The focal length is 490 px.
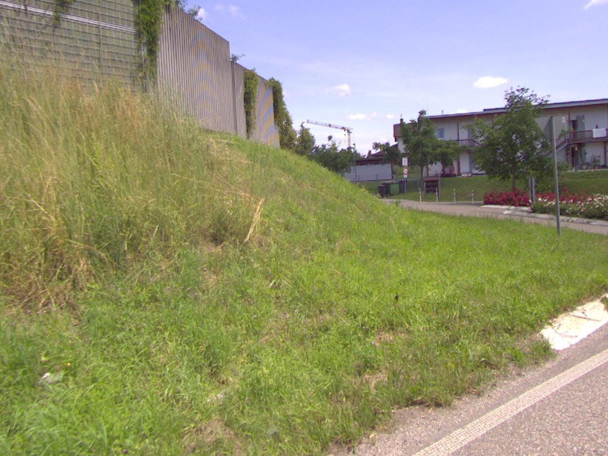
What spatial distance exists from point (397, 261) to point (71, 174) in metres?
5.14

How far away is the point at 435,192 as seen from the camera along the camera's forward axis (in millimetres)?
43107

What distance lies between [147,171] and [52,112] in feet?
5.91

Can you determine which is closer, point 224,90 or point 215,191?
point 215,191

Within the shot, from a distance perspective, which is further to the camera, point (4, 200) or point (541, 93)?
point (541, 93)

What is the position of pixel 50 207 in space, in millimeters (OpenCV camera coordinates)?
(-2297, -173, 4295)

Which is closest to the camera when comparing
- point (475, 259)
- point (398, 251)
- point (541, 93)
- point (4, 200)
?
point (4, 200)

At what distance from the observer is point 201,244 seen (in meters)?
5.84

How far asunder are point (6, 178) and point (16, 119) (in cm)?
179

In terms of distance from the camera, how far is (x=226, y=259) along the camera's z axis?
5.77 m

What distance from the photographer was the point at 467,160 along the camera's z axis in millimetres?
56787

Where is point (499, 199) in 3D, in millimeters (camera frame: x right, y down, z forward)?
(12599, -1824, 33246)

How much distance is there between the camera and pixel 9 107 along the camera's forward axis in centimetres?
599

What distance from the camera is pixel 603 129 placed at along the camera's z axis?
172ft

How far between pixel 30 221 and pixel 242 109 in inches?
491

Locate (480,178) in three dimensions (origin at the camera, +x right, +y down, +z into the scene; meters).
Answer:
(16.04, -4.39, 46.61)

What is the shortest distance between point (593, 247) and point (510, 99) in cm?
2722

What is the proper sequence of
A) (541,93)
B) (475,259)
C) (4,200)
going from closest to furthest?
1. (4,200)
2. (475,259)
3. (541,93)

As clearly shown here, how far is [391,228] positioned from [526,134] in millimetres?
28303

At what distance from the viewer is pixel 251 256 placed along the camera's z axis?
598cm

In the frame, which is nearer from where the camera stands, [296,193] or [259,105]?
[296,193]

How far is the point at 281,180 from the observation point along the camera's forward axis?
9.57 m

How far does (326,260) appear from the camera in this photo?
6.94 meters
